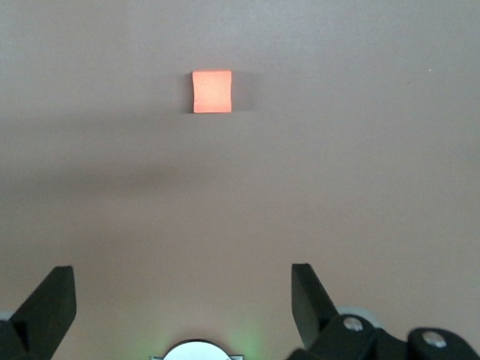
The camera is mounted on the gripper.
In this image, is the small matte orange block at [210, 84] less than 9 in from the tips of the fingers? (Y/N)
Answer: N
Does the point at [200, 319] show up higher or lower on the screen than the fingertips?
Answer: lower
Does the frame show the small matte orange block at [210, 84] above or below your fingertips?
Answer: above
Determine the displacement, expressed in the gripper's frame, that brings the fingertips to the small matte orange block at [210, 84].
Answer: right 0.8 in, up 3.6 in and forward 16.7 in
